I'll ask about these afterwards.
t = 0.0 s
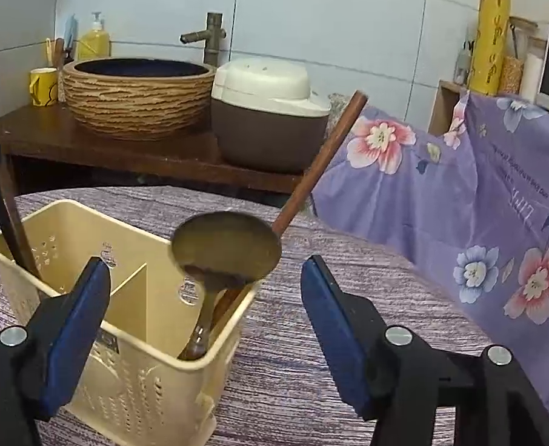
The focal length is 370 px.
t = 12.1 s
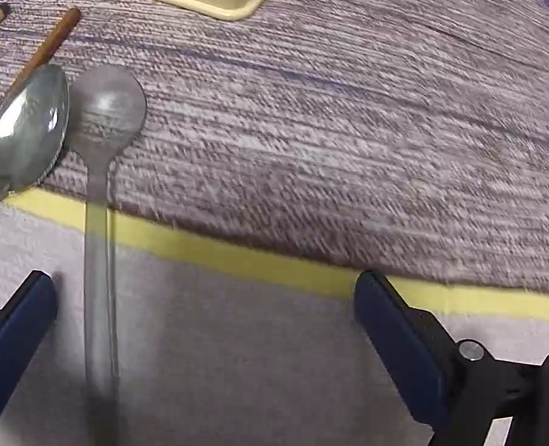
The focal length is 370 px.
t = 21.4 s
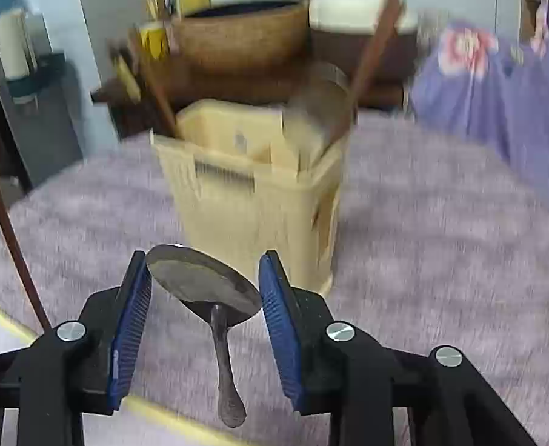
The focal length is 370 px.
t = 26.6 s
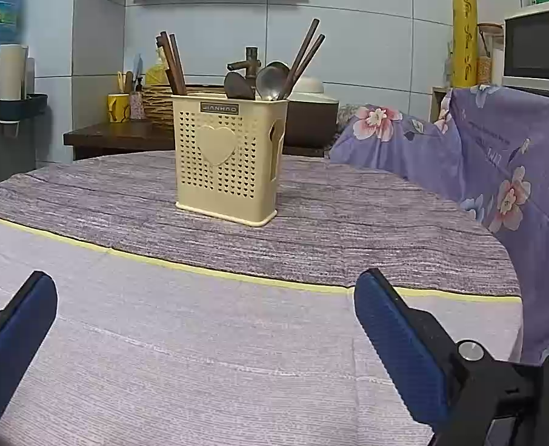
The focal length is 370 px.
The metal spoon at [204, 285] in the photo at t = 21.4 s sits 4.9in from the camera.
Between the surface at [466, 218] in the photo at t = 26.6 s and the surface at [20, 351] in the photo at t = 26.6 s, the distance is 22.9in.
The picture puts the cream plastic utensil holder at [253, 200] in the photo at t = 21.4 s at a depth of 9.9in.
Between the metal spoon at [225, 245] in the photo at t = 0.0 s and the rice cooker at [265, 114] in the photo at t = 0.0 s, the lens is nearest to the metal spoon.
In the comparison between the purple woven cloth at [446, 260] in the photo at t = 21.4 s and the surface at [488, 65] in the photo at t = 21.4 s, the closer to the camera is the purple woven cloth at [446, 260] in the photo at t = 21.4 s.
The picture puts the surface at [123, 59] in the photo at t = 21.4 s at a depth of 9.8in.
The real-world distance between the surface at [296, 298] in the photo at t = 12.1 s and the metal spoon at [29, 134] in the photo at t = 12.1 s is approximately 4.3in.
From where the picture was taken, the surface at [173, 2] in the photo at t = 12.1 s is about 6.7in away.
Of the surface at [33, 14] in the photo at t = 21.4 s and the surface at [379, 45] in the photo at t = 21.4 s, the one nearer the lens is the surface at [379, 45] in the photo at t = 21.4 s.
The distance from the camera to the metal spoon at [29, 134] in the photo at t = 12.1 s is 4.3in.
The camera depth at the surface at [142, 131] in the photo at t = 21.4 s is 37.3in.
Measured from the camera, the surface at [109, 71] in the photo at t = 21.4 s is 37.0in away.
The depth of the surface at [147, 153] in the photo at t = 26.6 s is 30.8in.
